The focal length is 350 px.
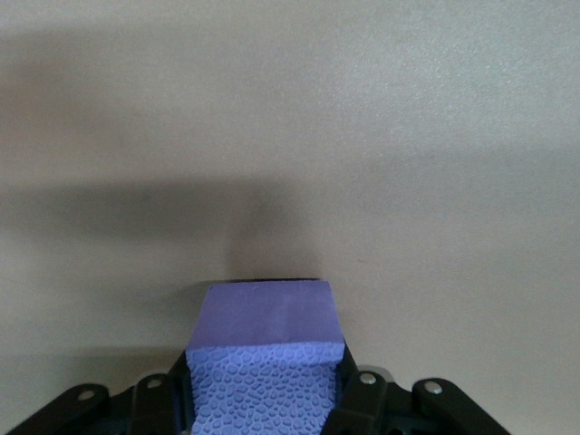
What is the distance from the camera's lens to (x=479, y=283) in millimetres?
183

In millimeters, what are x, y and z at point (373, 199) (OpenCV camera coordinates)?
(41, -9, 175)

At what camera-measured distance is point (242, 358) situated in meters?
0.132

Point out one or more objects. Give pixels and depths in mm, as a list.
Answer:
- purple block (265, 372): 133 mm

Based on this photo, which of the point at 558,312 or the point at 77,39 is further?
the point at 558,312

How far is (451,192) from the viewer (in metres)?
0.173

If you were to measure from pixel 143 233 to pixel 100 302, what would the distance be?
48 mm

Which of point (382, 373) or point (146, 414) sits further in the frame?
point (382, 373)

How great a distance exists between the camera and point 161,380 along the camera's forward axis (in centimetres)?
11.5

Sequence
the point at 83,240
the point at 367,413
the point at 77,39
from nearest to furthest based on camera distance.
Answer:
the point at 367,413 → the point at 77,39 → the point at 83,240

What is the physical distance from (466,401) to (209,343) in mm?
89

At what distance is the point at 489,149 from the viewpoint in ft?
0.552

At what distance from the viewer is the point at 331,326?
143 millimetres

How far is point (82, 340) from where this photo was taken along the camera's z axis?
195 millimetres

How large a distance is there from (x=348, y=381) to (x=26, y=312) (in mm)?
182

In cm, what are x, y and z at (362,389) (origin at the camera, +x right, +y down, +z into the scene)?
(2.2, 5.3, 10.9)

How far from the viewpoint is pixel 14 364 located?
0.658ft

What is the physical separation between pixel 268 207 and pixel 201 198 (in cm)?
3.4
